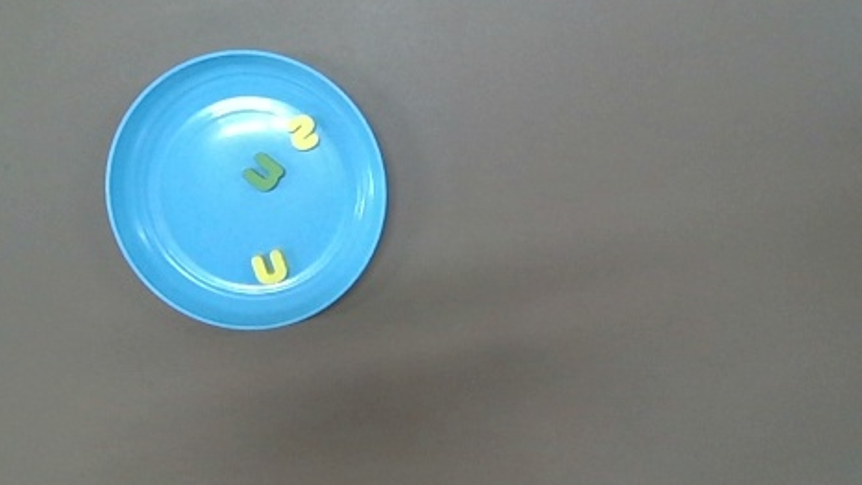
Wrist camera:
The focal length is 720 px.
**Question:** i wonder if the blue plate is wider than 40 cm
Write 1 for yes and 0 for no.
**Answer:** 0

**Question:** What's the distance from my viewpoint to the blue plate?
**Answer:** 52.3 cm.

